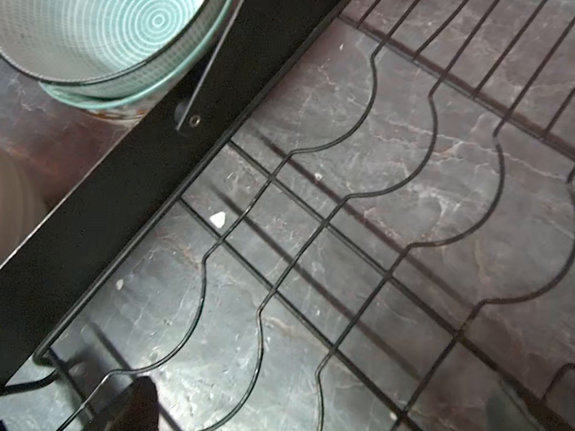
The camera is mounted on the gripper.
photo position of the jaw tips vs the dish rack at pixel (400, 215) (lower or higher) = lower
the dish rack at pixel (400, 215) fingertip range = 115 millimeters
